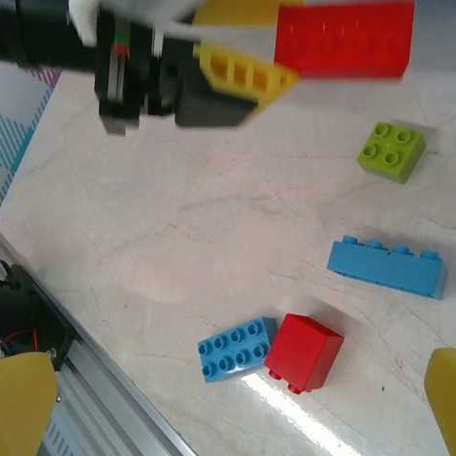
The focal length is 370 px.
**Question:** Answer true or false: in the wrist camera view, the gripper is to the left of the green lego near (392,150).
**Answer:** True.

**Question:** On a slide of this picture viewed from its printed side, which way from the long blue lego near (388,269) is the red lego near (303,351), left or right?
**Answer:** Left.

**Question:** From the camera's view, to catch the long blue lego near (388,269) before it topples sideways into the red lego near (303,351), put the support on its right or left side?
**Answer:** Left.

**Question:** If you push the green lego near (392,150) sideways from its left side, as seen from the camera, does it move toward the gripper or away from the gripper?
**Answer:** Away from the gripper.

